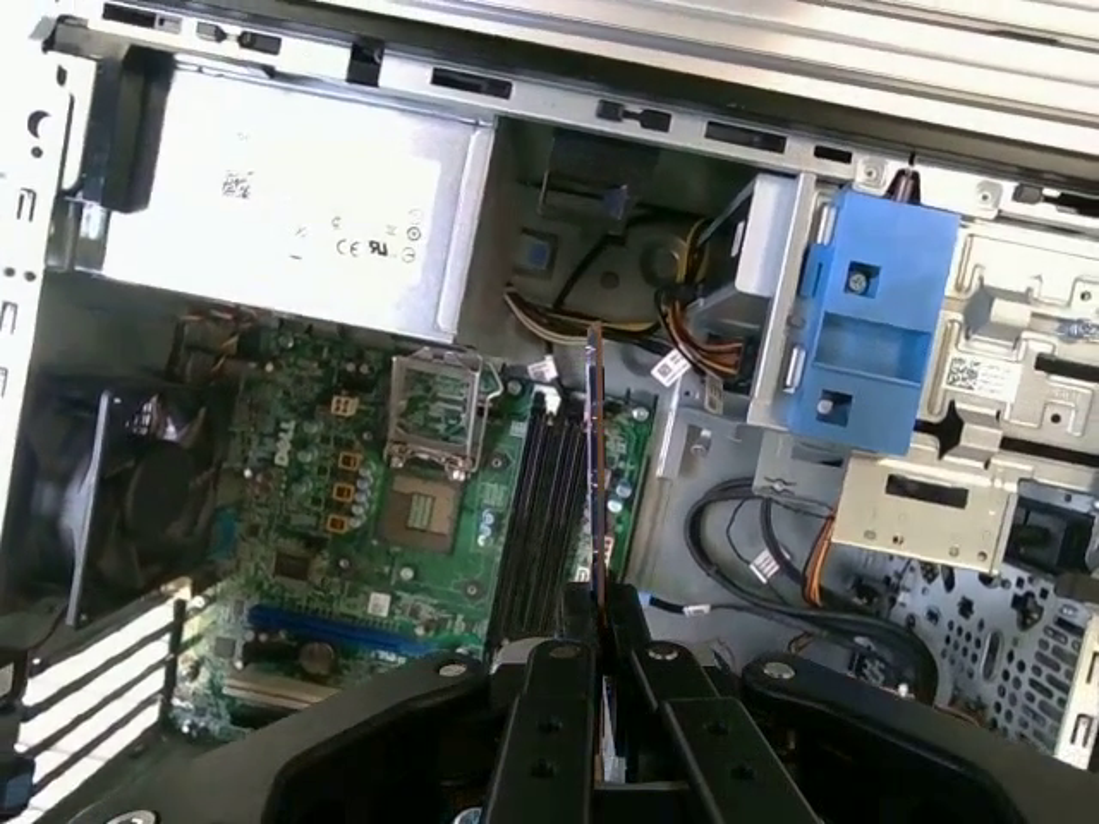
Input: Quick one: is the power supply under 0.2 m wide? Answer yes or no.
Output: Yes
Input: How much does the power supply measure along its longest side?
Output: 0.115 m
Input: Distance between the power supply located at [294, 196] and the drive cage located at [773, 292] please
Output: 0.170 m
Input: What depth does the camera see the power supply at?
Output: 0.236 m
